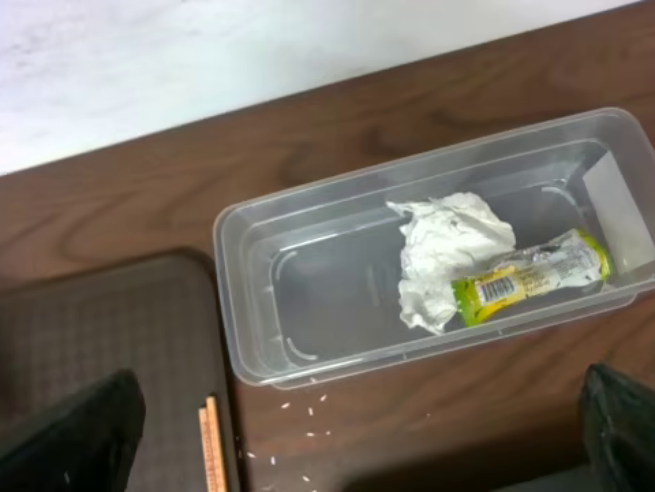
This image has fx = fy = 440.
Question: Please determine how far apart the spot at (403, 282) and the spot at (625, 243) are. (Unit: centimetres)
Answer: About 18.1cm apart.

Question: Give an estimate of the distance between the spot at (345, 129) and the spot at (385, 287). (Unit: centimetres)
Answer: About 17.2cm, straight-line.

Question: What's the depth to the spot at (385, 287) (centimetres)?
Answer: Around 39.7cm.

Question: How much farther from the camera is the spot at (243, 373) than the spot at (94, 399) (centimetres)?
Answer: It's 21.5cm farther away.

Question: In this picture, how far from the camera is the spot at (403, 282) (centimetres)?
Answer: That's 38.4cm.

